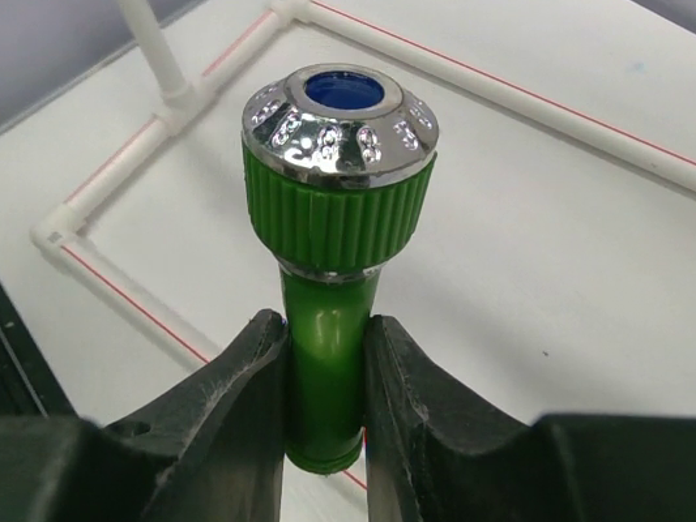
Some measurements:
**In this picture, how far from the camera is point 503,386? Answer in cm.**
44.6cm

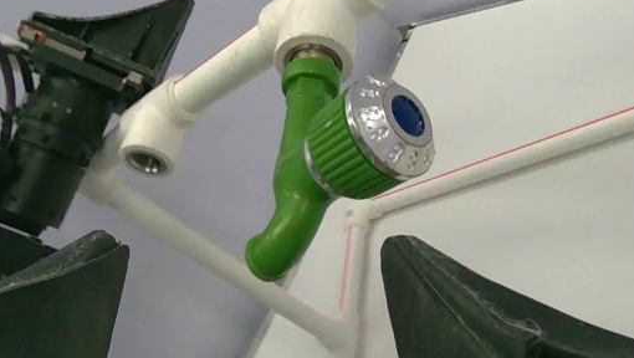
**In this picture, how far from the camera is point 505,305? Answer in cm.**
9.7cm

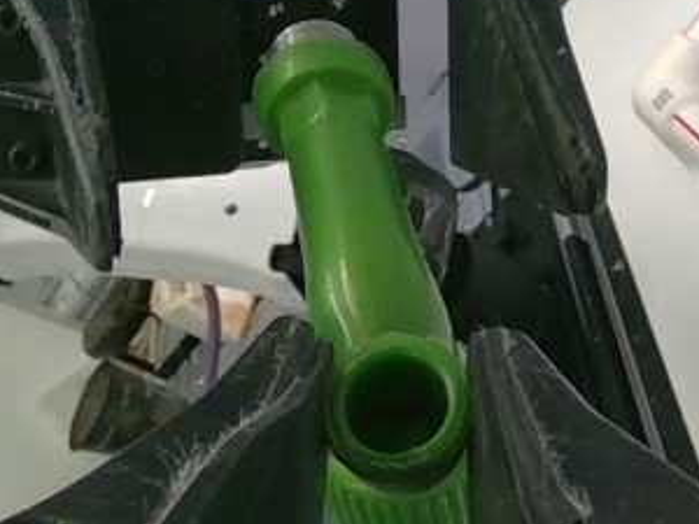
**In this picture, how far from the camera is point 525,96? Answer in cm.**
19.3cm

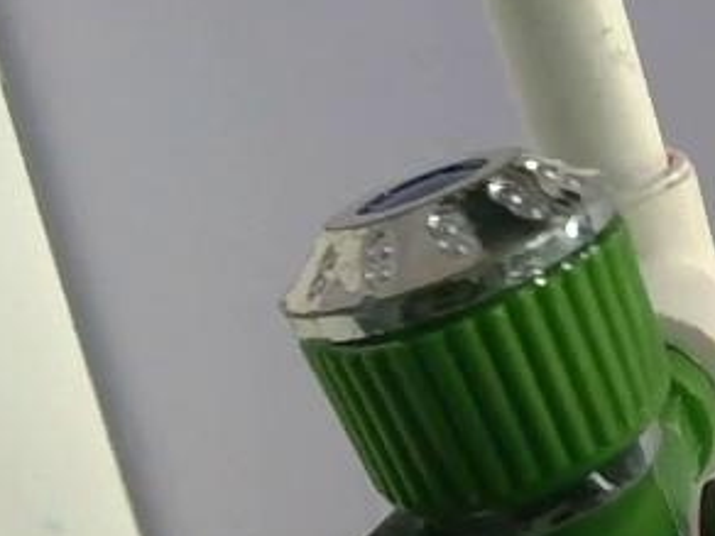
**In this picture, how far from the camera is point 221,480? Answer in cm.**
70.1cm

